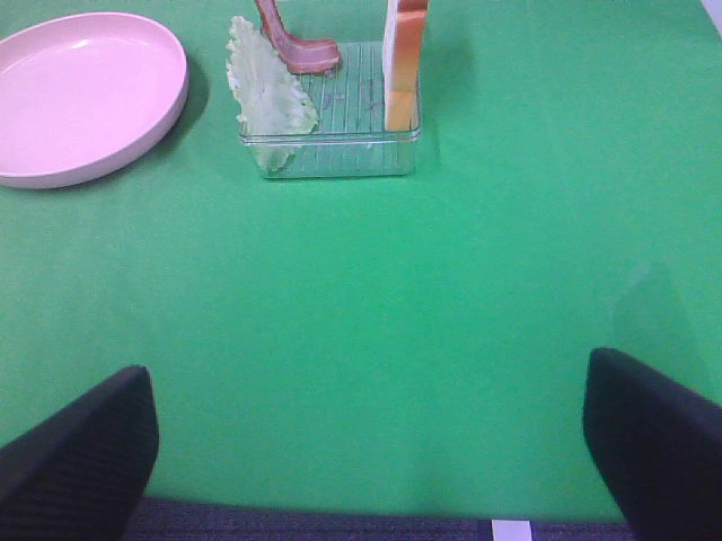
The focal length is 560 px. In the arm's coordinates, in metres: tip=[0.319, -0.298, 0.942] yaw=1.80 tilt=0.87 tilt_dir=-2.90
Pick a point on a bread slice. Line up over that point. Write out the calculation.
Bread slice: at (395, 95)
Going straight down, the gripper lands at: (358, 497)
Error right in the image ≈ 0.026 m
Error up in the image ≈ 0.248 m
Image right, in the arm's axes = (cos(yaw), sin(yaw)) = (cos(1.80), sin(1.80)) = (-0.227, 0.974)
Image up, in the arm's axes = (-sin(yaw), cos(yaw)) = (-0.974, -0.227)
Move = error right * image right + error up * image up = 0.026 * (-0.227, 0.974) + 0.248 * (-0.974, -0.227) = (-0.247, -0.031) m
New position = tip + move = (0.319, -0.298) + (-0.247, -0.031) = (0.072, -0.329) m
Distance to move = sqrt((-0.247)^2 + (-0.031)^2) = 0.249 m
Lined up before the move (within 0.02 m)? 0.249 >= 0.02, so no
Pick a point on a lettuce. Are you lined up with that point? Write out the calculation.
Lettuce: at (276, 107)
Going straight down, the gripper lands at: (358, 497)
Error right in the image ≈ -0.065 m
Error up in the image ≈ 0.290 m
Image right, in the arm's axes = (cos(yaw), sin(yaw)) = (cos(1.80), sin(1.80)) = (-0.227, 0.974)
Image up, in the arm's axes = (-sin(yaw), cos(yaw)) = (-0.974, -0.227)
Move = error right * image right + error up * image up = -0.065 * (-0.227, 0.974) + 0.290 * (-0.974, -0.227) = (-0.268, -0.129) m
New position = tip + move = (0.319, -0.298) + (-0.268, -0.129) = (0.051, -0.427) m
Distance to move = sqrt((-0.268)^2 + (-0.129)^2) = 0.297 m
Lined up (within 0.02 m)? 0.297 >= 0.02, so no
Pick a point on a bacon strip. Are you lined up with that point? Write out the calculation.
Bacon strip: at (305, 55)
Going straight down, the gripper lands at: (358, 497)
Error right in the image ≈ -0.046 m
Error up in the image ≈ 0.369 m
Image right, in the arm's axes = (cos(yaw), sin(yaw)) = (cos(1.80), sin(1.80)) = (-0.227, 0.974)
Image up, in the arm's axes = (-sin(yaw), cos(yaw)) = (-0.974, -0.227)
Move = error right * image right + error up * image up = -0.046 * (-0.227, 0.974) + 0.369 * (-0.974, -0.227) = (-0.349, -0.129) m
New position = tip + move = (0.319, -0.298) + (-0.349, -0.129) = (-0.030, -0.427) m
Distance to move = sqrt((-0.349)^2 + (-0.129)^2) = 0.372 m
Lined up (within 0.02 m)? 0.372 >= 0.02, so no
